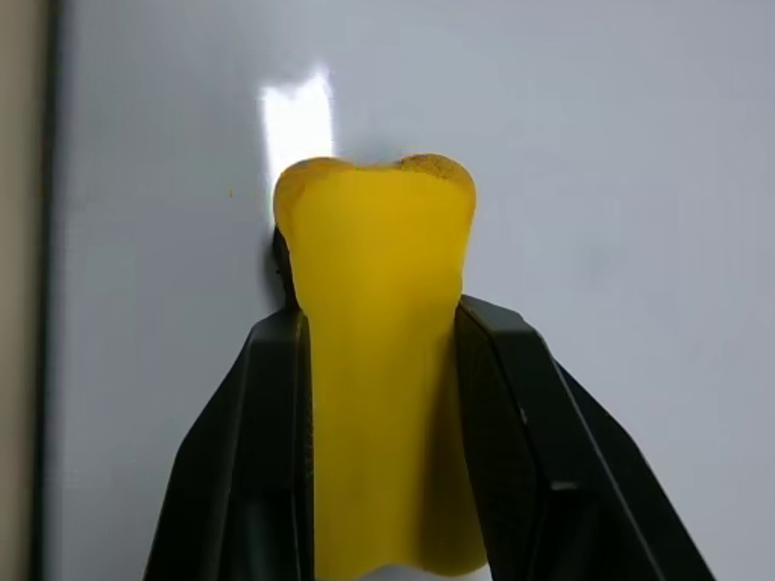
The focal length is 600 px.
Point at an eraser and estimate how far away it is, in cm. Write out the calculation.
Pixel: (378, 361)
Edge pixels: (373, 165), (389, 565)
Apparent size = √((389 - 373)² + (565 - 165)²) = 400 px
Actual size ≈ 6.2 cm
Depth = focal length × actual size / apparent size = 600 × 6.2 / 400 = 9.3 cm
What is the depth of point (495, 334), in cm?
8.2
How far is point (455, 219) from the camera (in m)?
0.101
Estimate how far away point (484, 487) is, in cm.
8.1
